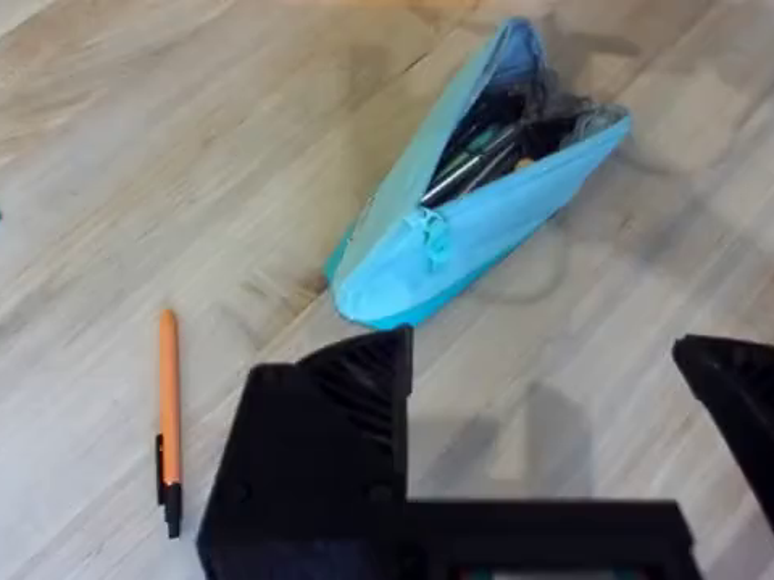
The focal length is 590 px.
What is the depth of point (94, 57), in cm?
45.2
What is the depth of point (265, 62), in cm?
46.6
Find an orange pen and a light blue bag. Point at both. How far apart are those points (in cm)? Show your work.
Orange pen: at (168, 440), depth ~ 37.7 cm
Light blue bag: at (415, 250), depth ~ 35.2 cm
Offset in the image plane ~ 19.8 cm
Depth offset = 37.7 - 35.2 = 2.5 cm
Distance = sqrt(offset in the image plane**2 + depth offset**2) = sqrt(19.8**2 + 2.5**2) = 20.0 cm
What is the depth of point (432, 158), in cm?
36.4
